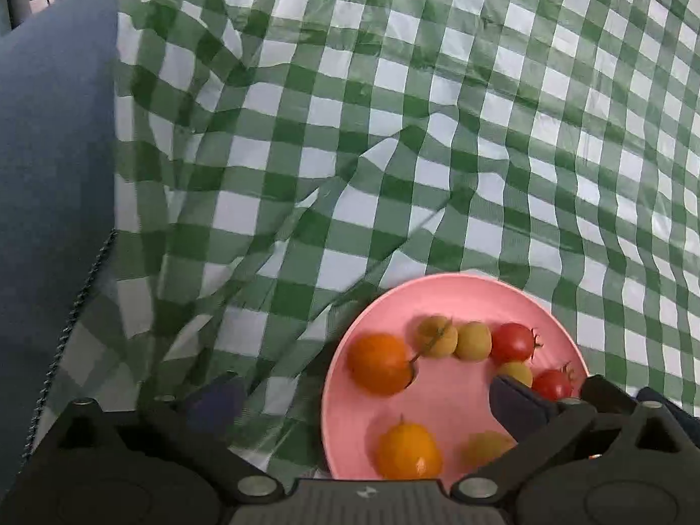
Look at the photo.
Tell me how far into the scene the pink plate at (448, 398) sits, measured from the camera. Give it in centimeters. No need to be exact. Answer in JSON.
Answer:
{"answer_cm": 24}
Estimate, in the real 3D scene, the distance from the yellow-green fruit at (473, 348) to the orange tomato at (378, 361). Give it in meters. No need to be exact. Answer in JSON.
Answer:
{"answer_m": 0.07}
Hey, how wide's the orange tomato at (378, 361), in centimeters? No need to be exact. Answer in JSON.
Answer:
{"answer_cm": 3}
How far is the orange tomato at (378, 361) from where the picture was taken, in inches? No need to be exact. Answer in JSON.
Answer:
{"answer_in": 8}
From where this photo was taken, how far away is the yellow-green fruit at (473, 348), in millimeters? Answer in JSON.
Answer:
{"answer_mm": 242}
